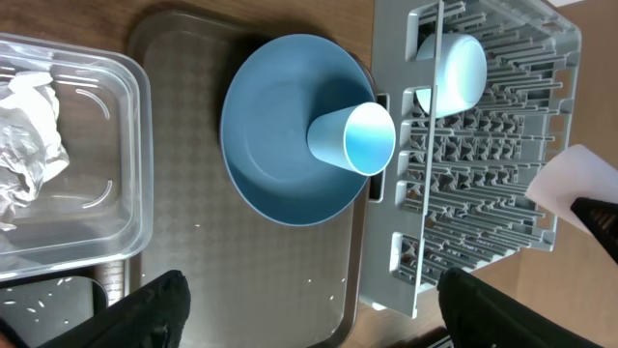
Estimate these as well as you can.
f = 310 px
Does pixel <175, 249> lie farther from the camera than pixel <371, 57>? no
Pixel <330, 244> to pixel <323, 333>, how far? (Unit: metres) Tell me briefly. The segment joining pixel <330, 244> and pixel <323, 333> has a length of 0.134 metres.
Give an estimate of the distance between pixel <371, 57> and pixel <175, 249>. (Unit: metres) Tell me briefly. Straight-line distance, pixel <371, 57> to pixel <175, 249>: 0.351 metres.
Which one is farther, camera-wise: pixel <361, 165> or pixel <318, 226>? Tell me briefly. Of pixel <361, 165> and pixel <318, 226>, the more distant from the viewpoint is pixel <318, 226>.
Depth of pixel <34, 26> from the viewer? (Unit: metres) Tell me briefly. In this image, the depth of pixel <34, 26> is roughly 0.238 metres.
